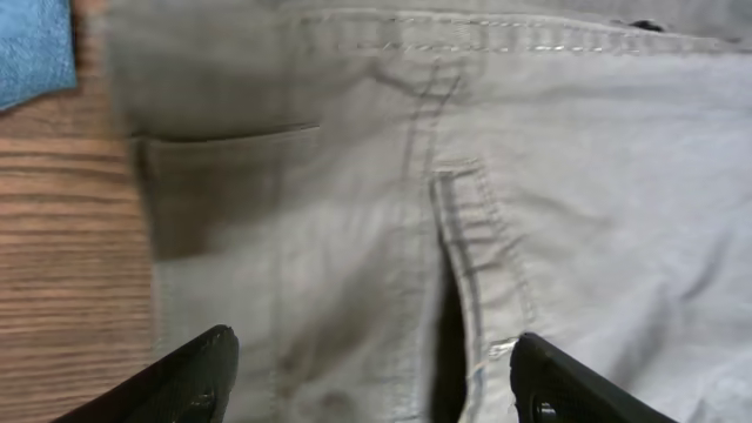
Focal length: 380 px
Next target the grey shorts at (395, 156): what gripper-frame move gets the fingertips there? No need to be exact. Answer in a sentence.
It needs 0.01 meters to the right, 0.02 meters up and 0.08 meters forward.
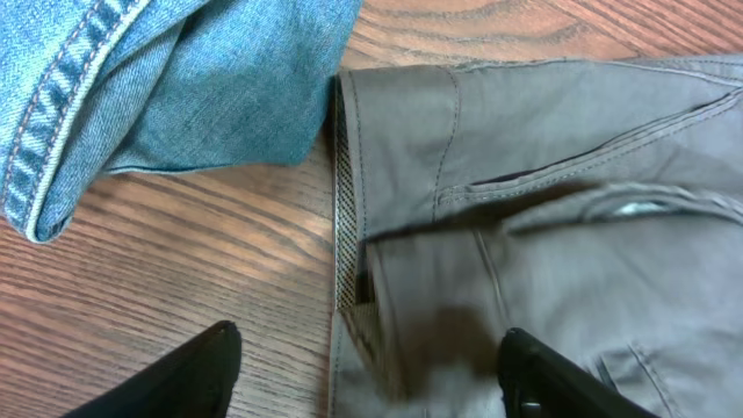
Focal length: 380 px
Next target the denim at (166, 86): what gripper-frame move gets the fingertips there? No need to be exact. Answer in a sentence.
It needs 0.07 meters to the left, 0.05 meters up and 0.06 meters forward.
